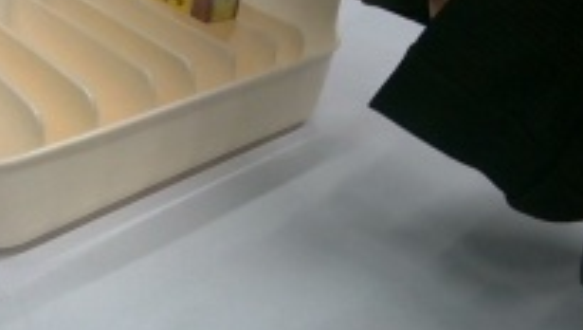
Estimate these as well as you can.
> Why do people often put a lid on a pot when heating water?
A lid keeps heat in, so the water boils faster.
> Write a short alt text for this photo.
A cream ridged container sits on a pale gray surface, with a black object at the right.
> camera to the tray at (123, 157) distance pls
In mm, please. Tell me briefly.
254 mm from the camera.
> Depth of the surface at (209, 291) from the viewer (mm)? Tell me briefly.
247 mm from the camera.
> If you stretched a string from the surface at (137, 1) straight to the tray at (123, 157), how long would it be (mm)? Answer in a sentence.
It's about 108 mm.
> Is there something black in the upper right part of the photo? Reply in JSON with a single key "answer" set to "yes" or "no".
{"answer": "yes"}
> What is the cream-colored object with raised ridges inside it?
A plastic tray or rack
